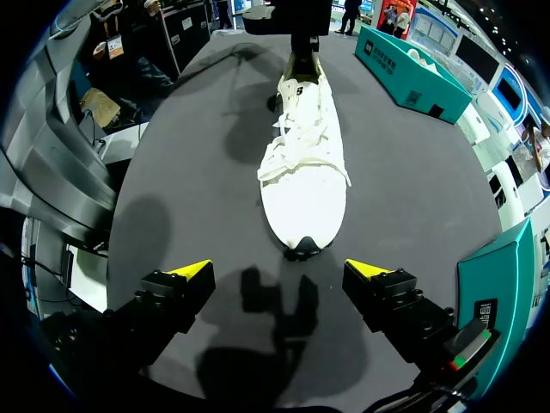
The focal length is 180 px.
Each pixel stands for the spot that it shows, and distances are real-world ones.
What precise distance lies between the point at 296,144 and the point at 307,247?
102 millimetres

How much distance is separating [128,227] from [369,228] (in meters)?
0.370

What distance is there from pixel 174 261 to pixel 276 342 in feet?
0.544

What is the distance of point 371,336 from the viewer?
6.43 inches

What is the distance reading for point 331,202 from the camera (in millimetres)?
168

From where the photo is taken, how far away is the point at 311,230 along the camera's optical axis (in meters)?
0.163

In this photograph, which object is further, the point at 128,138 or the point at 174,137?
the point at 128,138

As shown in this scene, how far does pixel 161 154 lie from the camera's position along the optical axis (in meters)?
0.279

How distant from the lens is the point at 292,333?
172 millimetres

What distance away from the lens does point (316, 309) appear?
18.5 centimetres

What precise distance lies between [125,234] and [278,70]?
19.98 inches

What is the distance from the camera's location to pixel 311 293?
194mm

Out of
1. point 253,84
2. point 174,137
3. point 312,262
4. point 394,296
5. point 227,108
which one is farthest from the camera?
point 253,84

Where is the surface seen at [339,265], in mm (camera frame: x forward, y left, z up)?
(208, -75, -84)

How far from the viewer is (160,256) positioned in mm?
206

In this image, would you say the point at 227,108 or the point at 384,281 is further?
the point at 227,108

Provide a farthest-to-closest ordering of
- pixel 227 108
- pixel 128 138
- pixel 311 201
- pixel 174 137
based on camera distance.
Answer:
pixel 128 138, pixel 227 108, pixel 174 137, pixel 311 201

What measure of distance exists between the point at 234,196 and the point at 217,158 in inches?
2.94

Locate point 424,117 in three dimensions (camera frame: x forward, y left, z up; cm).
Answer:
(35.2, -40.8, 22.6)

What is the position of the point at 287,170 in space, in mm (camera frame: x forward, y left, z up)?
(180, -8, 27)

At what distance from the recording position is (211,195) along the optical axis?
0.808 feet

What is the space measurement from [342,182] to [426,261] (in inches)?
8.08
